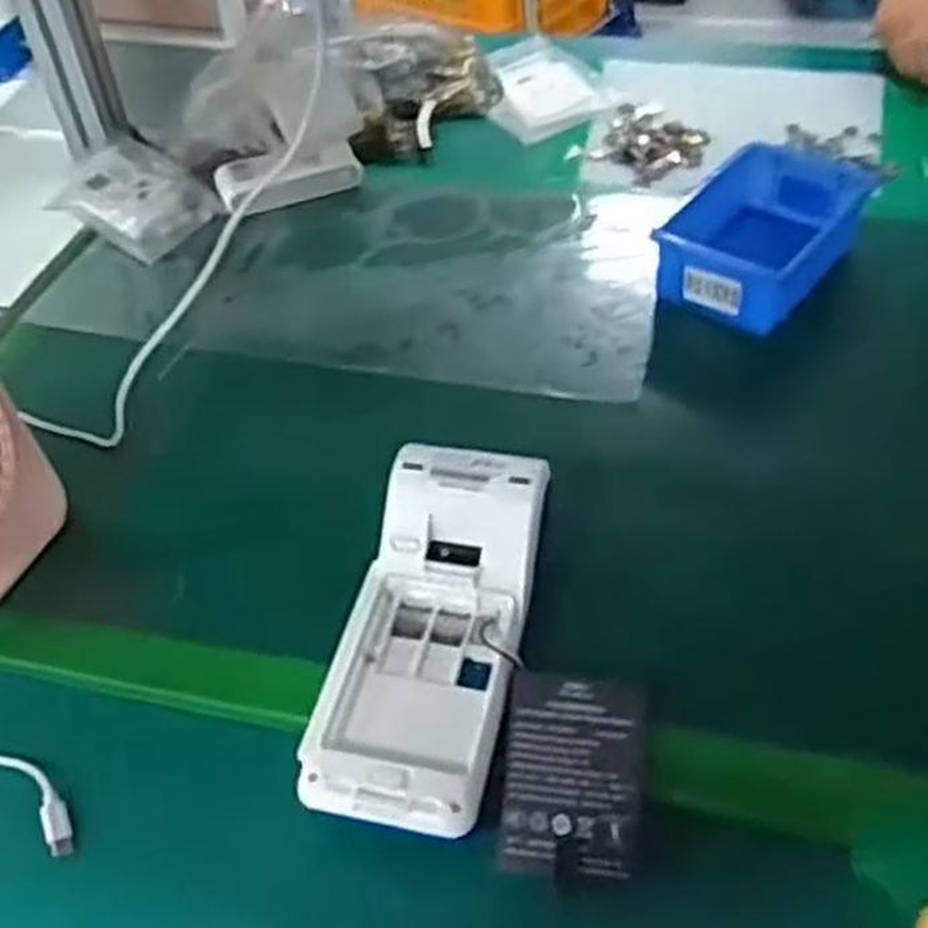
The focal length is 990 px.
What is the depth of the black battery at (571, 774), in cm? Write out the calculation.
Edges: (572, 677), (572, 877)
Actual span: about 8.6 cm
Apparent span = 877 - 677 = 200 px
Depth = focal length * actual span / apparent span = 990 * 8.6 / 200 = 42.6 cm
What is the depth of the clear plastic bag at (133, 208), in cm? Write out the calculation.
Edges: (75, 164), (195, 231)
Actual span: about 10.8 cm
Apparent span = sqrt((195 - 75)^2 + (231 - 164)^2) = 137 px
Depth = focal length * actual span / apparent span = 990 * 10.8 / 137 = 78.0 cm
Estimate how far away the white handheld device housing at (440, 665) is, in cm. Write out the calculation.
Edges: (472, 448), (380, 825)
Actual span: about 18.0 cm
Apparent span = sqrt((472 - 380)^2 + (825 - 448)^2) = 388 px
Depth = focal length * actual span / apparent span = 990 * 18.0 / 388 = 45.9 cm
